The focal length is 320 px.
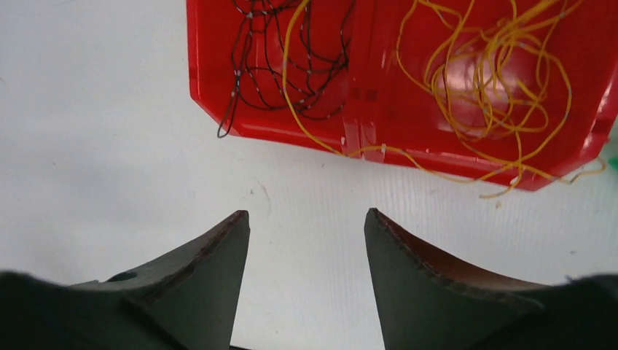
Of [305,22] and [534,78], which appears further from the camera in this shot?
[305,22]

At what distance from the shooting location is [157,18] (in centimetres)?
29.7

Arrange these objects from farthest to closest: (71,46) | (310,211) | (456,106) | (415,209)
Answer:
(71,46) > (310,211) > (415,209) > (456,106)

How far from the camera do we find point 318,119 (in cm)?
24.7

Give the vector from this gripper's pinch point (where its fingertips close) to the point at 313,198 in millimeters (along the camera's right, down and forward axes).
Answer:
(5, 3, 160)

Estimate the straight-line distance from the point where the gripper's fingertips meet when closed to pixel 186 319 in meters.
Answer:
0.083

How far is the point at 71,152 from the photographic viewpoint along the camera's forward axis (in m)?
0.406

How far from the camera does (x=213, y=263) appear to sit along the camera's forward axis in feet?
0.302

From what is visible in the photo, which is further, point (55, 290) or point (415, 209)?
point (415, 209)

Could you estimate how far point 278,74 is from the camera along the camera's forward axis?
0.839 ft

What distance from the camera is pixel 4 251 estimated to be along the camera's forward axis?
0.562 meters

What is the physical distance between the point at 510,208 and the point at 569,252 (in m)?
0.057

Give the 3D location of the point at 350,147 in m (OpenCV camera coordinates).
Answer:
(0.029, -0.021, 0.223)

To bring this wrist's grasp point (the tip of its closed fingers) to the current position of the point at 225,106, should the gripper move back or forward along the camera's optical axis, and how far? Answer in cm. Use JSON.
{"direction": "forward", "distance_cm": 9.3}

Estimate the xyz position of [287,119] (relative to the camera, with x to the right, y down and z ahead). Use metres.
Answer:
(-0.018, -0.047, 0.251)

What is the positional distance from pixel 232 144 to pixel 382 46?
19.3 cm

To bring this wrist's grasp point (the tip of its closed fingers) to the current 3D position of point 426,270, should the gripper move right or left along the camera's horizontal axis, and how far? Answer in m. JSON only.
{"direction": "right", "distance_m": 0.030}

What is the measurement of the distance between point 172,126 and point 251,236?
0.147 m

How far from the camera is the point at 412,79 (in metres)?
0.233

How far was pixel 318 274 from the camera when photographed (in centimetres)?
34.0

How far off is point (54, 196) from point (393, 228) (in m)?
0.525

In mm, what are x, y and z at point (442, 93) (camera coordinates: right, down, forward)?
(99, -63, 234)

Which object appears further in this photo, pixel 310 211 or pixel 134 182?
pixel 134 182

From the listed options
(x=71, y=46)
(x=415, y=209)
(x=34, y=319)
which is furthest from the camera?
(x=71, y=46)

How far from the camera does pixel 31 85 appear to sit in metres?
0.388

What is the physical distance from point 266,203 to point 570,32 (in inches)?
10.66

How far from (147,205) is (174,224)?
0.043 metres
